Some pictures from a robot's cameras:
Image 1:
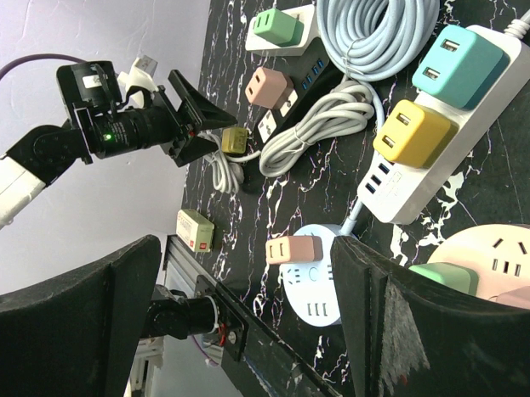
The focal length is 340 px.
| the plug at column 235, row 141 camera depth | 54 cm |
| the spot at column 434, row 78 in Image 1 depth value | 21 cm |
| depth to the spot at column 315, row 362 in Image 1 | 38 cm |
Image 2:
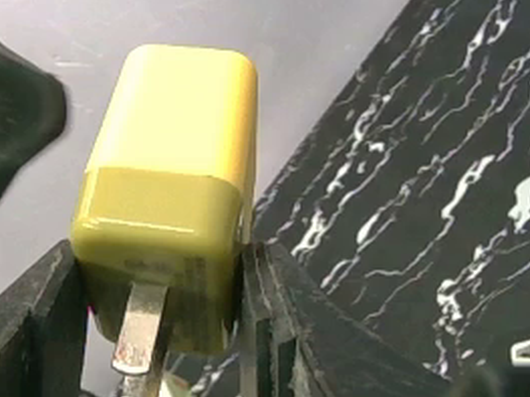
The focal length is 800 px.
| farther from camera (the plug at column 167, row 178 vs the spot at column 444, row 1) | The spot at column 444, row 1 |
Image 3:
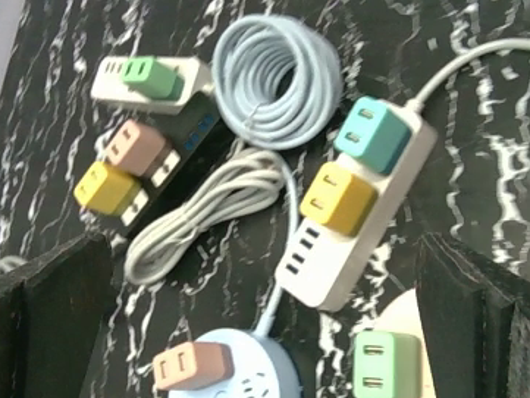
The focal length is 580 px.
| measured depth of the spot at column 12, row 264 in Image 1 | 67 cm |
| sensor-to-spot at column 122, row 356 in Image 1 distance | 11 cm |
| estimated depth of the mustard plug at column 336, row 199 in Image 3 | 37 cm |
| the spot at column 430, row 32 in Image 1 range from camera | 29 cm |
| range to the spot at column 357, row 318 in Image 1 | 11 cm |
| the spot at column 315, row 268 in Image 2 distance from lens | 61 cm |
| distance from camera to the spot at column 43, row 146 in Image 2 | 19 cm |
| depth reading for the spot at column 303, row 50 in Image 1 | 41 cm |
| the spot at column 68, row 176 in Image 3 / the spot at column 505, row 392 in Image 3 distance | 65 cm |
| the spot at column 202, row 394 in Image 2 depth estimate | 62 cm |
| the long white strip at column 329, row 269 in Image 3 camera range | 42 cm |
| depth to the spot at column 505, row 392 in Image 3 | 9 cm |
